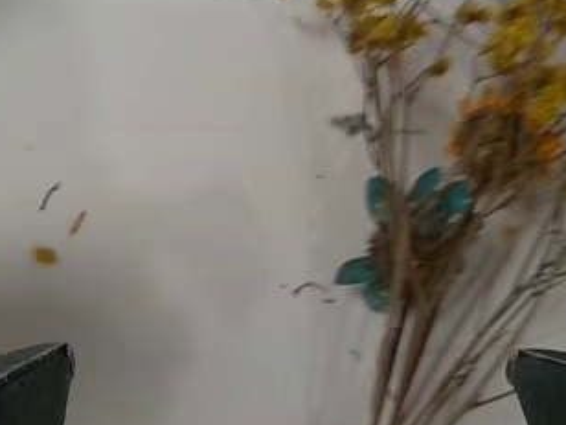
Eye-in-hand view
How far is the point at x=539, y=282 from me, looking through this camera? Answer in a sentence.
The point at x=539, y=282 has a depth from the camera of 25.1 cm.
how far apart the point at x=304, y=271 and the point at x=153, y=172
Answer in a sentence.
The 3D distance between the point at x=304, y=271 and the point at x=153, y=172 comes to 6.5 cm.
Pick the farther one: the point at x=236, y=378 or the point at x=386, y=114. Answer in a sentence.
Of the pair the point at x=236, y=378 and the point at x=386, y=114, the one farther out is the point at x=386, y=114.
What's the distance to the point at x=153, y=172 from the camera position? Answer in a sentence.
The range from the camera to the point at x=153, y=172 is 26.0 cm.
